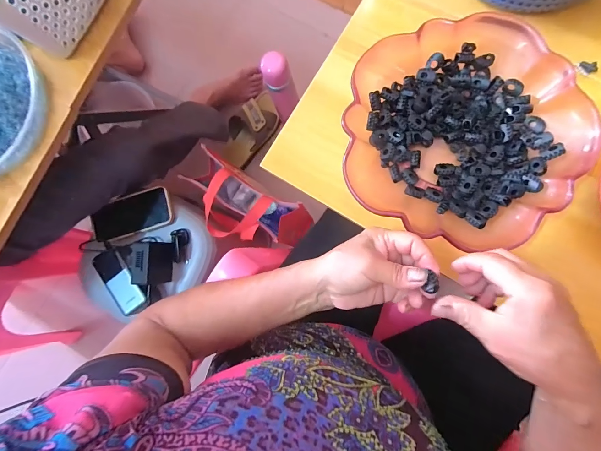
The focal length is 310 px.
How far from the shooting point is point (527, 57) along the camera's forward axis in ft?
1.060

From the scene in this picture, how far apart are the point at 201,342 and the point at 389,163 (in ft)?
0.945

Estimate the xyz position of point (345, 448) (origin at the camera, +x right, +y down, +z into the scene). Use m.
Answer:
(0.032, 0.156, 0.217)

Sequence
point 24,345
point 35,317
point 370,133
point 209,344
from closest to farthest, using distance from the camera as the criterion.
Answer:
1. point 209,344
2. point 370,133
3. point 24,345
4. point 35,317

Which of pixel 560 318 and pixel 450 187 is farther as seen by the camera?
pixel 450 187

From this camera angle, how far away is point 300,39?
1.076 metres

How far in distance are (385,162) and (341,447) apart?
283 mm

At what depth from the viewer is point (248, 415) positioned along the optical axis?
0.216 metres

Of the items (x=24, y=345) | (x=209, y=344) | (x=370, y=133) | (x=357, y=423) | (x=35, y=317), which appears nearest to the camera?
(x=357, y=423)

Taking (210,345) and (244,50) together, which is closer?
(210,345)

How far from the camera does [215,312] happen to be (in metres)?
0.317

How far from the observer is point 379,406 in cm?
25.8

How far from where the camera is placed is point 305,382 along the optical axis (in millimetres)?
250

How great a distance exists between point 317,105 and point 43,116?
14.97 inches

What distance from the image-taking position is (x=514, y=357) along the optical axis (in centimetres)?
22.5

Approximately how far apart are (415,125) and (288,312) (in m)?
0.255

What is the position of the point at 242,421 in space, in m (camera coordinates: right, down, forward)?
(-0.039, 0.133, 0.212)

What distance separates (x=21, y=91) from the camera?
0.419 meters

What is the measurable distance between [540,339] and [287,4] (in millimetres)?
1174

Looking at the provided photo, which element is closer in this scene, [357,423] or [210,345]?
[357,423]

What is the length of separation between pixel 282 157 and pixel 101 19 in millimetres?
331

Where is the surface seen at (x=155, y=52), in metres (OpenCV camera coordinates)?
(-0.435, -0.522, 0.927)

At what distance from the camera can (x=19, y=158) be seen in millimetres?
427
